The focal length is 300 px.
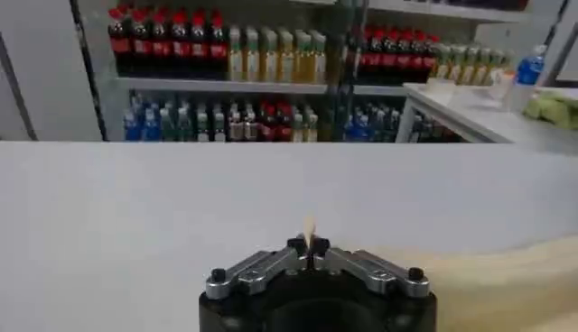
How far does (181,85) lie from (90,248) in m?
0.99

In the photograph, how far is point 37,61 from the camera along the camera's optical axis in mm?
1589

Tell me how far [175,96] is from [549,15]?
1.81 m

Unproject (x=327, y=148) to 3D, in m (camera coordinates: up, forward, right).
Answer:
(0.043, 0.605, 0.076)

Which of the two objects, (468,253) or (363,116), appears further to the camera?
(363,116)

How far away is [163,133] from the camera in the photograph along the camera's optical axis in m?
1.28

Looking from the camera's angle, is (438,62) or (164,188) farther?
(438,62)

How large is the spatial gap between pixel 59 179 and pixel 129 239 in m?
0.19

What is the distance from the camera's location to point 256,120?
4.500 ft

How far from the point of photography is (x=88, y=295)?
0.28 m

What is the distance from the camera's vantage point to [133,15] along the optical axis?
1121mm

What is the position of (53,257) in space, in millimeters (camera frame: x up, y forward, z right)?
(-92, 308, -246)

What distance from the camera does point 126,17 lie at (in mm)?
1104

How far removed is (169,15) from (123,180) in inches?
39.36

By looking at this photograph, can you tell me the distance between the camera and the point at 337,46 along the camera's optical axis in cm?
124.3

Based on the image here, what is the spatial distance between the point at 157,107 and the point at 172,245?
116.6 centimetres

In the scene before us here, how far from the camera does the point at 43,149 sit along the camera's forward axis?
0.50 meters

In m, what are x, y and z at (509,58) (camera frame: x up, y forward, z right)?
(0.569, 1.505, 1.120)

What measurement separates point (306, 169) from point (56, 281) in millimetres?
365

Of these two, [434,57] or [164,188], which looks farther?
[434,57]

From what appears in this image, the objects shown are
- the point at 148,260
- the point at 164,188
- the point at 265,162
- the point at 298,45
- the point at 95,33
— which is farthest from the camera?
the point at 298,45

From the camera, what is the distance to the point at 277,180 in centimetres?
48.0

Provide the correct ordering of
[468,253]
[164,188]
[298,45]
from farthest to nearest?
[298,45], [164,188], [468,253]
